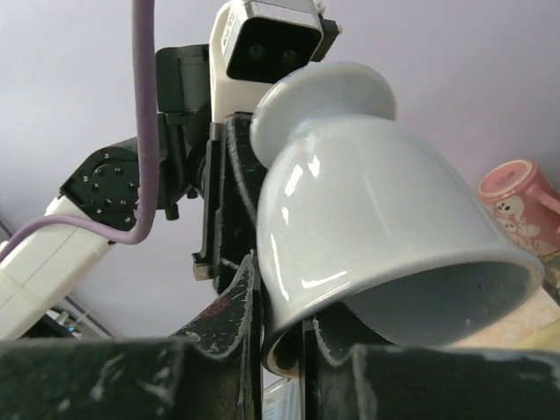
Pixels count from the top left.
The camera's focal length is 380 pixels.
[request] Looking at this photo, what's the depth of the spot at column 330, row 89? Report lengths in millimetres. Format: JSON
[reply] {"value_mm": 137}
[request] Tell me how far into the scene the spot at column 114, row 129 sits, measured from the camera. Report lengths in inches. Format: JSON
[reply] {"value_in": 23.6}
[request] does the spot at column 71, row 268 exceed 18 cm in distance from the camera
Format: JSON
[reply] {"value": true}
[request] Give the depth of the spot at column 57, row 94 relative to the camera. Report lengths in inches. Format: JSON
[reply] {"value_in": 23.2}
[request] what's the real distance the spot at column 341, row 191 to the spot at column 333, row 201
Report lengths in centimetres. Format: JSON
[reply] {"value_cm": 0.4}
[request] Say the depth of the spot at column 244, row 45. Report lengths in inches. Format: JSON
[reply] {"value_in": 7.5}
